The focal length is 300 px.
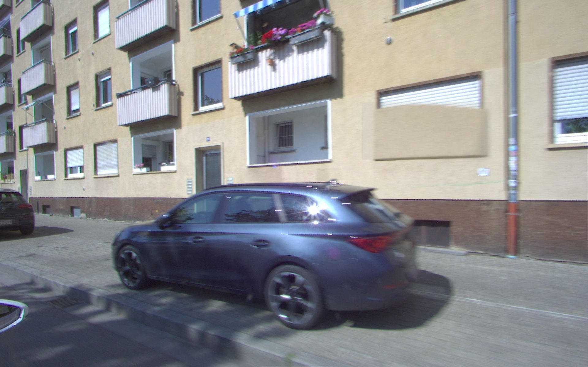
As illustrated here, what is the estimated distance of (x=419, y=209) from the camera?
19.8ft

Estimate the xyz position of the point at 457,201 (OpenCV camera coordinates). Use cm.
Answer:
(310, 23, 570)

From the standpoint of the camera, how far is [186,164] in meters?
9.83

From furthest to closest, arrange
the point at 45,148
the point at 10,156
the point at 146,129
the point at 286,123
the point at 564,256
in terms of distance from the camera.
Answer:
the point at 10,156
the point at 45,148
the point at 146,129
the point at 286,123
the point at 564,256

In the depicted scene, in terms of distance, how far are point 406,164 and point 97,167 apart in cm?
1287

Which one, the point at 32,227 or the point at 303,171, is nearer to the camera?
the point at 303,171

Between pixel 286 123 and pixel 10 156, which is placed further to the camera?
pixel 10 156

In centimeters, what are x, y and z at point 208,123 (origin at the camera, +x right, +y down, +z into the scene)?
(-265, -194, 927)

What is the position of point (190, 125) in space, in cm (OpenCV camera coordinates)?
(-338, -199, 973)

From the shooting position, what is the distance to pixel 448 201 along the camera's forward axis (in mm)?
5792

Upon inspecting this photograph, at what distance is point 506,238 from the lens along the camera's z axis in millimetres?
5279

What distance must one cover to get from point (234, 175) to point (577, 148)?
741 centimetres

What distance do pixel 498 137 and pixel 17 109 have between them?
24208 mm

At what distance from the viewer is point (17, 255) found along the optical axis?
6.59 metres

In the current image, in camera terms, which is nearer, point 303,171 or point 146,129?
point 303,171

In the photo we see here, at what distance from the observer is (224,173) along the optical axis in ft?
29.4

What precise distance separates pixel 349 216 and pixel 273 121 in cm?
702

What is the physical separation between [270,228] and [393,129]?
806 cm

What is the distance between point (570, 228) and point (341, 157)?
4.19 meters

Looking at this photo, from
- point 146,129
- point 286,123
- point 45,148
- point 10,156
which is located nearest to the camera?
point 286,123

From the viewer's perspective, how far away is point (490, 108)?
17.7ft

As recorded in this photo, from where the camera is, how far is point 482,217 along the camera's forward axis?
548cm

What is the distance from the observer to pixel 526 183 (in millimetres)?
5147
